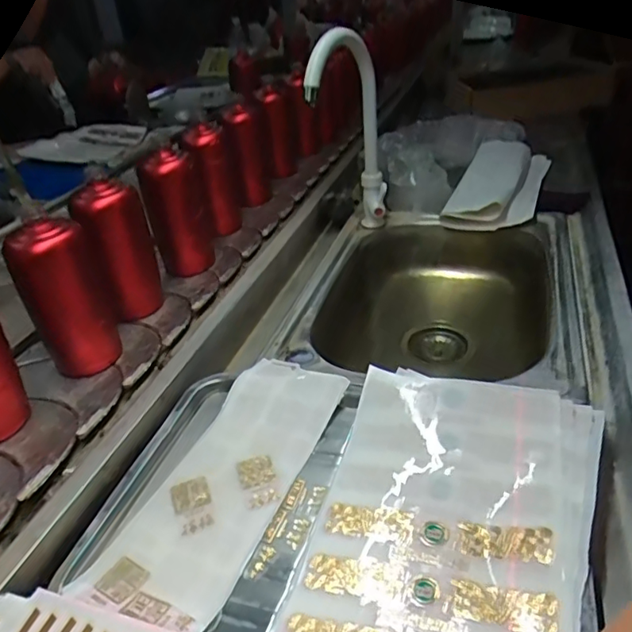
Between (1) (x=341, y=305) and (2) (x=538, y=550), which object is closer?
(2) (x=538, y=550)

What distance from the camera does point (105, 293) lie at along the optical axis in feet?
2.12

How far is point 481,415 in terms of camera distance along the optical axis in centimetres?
52.3

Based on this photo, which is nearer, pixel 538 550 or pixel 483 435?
pixel 538 550

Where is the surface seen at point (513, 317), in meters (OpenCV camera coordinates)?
(0.305, 0.003, 0.852)

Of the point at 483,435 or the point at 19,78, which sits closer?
the point at 483,435

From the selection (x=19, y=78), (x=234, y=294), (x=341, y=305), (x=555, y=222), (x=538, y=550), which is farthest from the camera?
(x=19, y=78)

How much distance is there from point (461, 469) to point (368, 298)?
1.820 feet

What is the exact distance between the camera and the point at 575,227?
881 millimetres

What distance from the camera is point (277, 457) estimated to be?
20.71 inches

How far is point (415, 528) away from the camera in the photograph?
0.45 m

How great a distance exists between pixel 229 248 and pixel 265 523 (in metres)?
0.49

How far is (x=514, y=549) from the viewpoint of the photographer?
16.16 inches

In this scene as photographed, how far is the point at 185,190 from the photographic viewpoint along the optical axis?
749mm

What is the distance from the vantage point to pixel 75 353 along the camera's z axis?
614 mm

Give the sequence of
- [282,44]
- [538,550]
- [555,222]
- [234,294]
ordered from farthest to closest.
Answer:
[282,44] > [555,222] > [234,294] > [538,550]

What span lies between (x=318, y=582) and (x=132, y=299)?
1.428 feet

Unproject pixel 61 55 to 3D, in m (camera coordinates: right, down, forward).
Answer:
(-0.752, -0.771, 1.629)

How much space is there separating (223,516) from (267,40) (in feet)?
5.92

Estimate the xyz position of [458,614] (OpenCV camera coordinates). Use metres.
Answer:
(0.098, 0.206, 0.380)

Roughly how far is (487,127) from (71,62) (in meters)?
1.26

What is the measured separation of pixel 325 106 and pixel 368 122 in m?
0.34

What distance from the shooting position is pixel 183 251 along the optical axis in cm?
78.9
